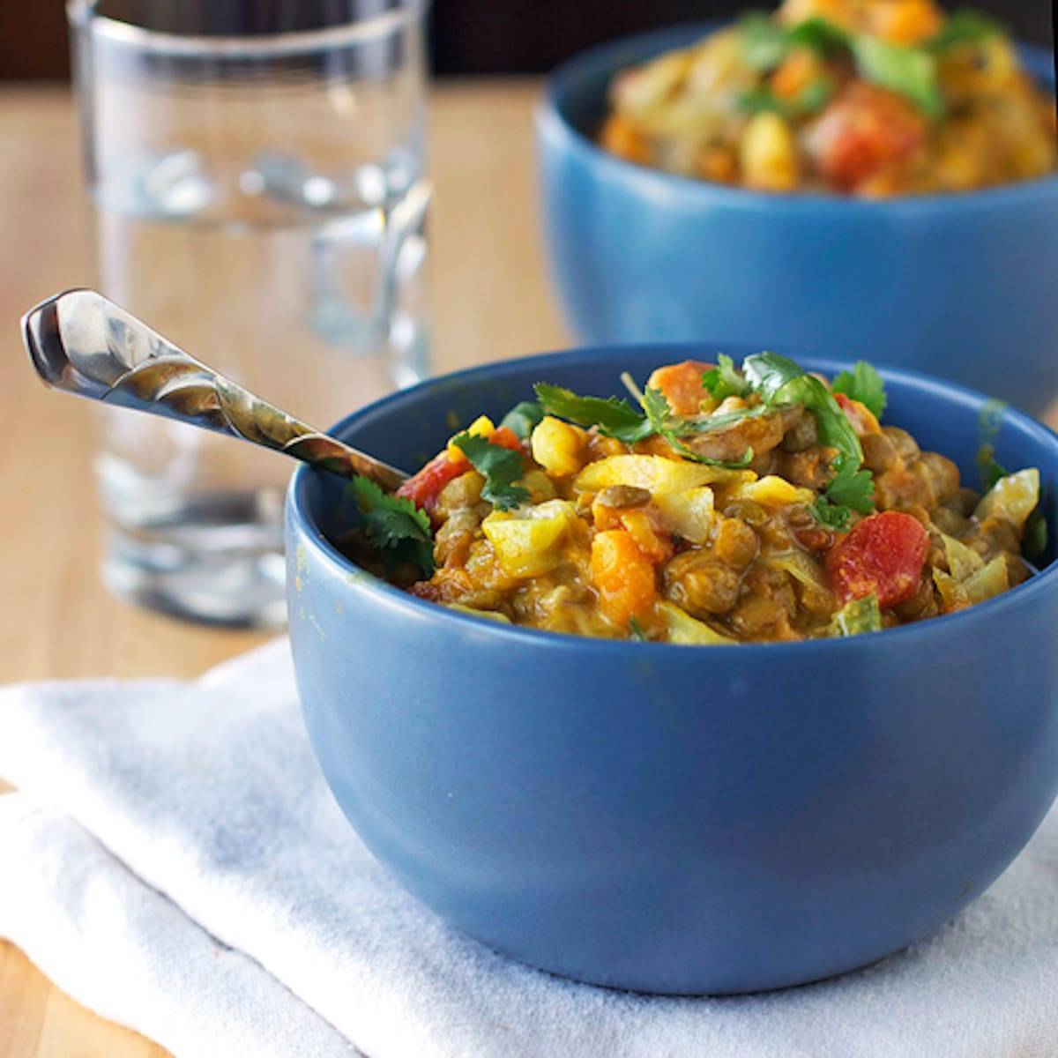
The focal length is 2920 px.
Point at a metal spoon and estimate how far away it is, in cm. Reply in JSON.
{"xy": [168, 382], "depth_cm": 46.6}
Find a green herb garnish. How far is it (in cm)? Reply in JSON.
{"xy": [640, 423], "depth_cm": 48.2}
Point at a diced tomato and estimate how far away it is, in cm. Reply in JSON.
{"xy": [864, 134], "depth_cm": 64.8}
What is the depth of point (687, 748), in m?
0.428
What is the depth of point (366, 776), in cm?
45.7
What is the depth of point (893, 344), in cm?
63.7
